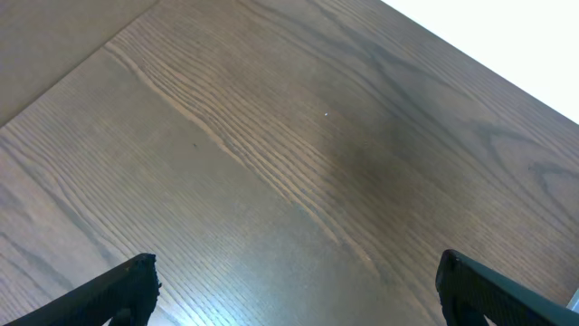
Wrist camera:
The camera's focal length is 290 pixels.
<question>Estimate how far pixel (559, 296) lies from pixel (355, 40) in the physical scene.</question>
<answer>around 17.2in</answer>
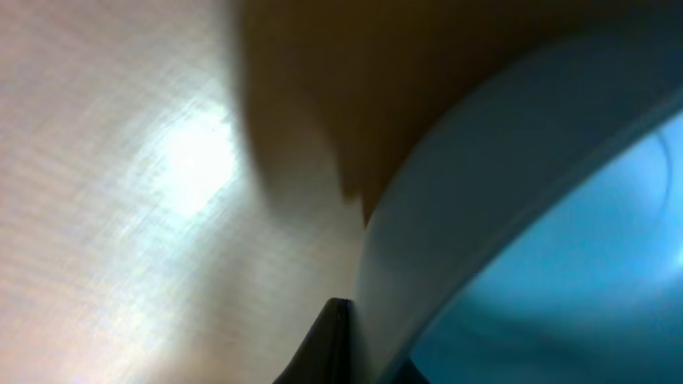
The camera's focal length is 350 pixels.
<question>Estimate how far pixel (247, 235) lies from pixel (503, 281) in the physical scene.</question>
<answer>around 3.8in</answer>
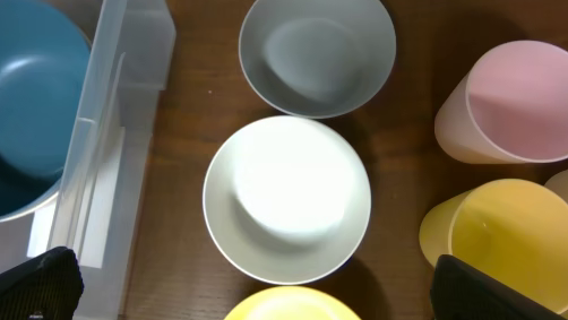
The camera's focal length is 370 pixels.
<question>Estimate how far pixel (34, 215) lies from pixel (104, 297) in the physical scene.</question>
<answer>around 3.8in</answer>
